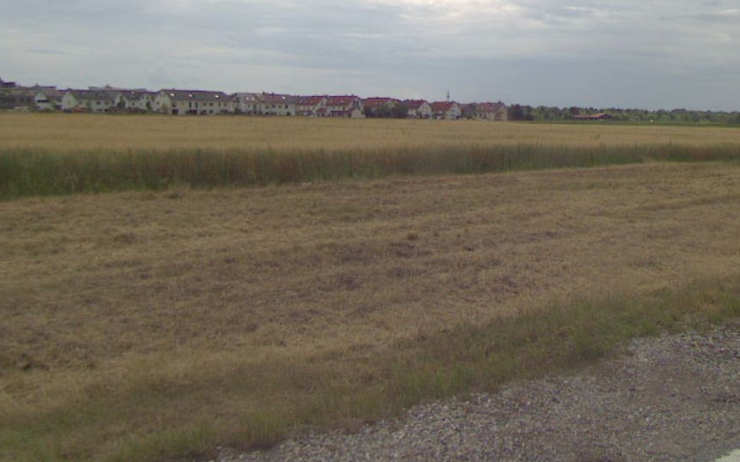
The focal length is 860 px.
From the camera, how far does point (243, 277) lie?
9.04m

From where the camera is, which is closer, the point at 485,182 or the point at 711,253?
the point at 711,253

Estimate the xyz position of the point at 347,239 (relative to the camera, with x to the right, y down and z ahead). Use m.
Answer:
(-0.30, 0.10, 11.85)

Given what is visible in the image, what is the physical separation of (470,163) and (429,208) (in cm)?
1164

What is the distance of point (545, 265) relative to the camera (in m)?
9.96

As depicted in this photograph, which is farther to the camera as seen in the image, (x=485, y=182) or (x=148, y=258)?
(x=485, y=182)

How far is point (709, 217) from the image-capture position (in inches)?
599

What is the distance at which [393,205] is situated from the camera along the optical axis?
16294 mm

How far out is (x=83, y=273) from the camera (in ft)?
30.5

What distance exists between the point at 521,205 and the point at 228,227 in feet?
20.0

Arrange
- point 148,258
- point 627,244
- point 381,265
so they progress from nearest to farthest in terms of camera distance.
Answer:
1. point 381,265
2. point 148,258
3. point 627,244

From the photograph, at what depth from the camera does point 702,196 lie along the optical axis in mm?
19120

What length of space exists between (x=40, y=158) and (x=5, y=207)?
361 cm

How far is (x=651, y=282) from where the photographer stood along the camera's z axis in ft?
28.6

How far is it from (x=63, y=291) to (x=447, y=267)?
393 centimetres

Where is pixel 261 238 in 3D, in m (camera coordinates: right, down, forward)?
(-1.47, 0.08, 11.96)

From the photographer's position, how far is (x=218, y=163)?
2088cm

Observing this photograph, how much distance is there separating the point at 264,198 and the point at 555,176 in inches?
434

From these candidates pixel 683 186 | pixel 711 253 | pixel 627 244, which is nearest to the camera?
pixel 711 253

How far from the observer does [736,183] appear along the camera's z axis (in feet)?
76.7

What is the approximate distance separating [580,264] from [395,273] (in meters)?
2.42

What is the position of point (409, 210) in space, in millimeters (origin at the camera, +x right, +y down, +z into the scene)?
(744, -363, 15898)

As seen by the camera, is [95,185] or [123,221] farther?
[95,185]
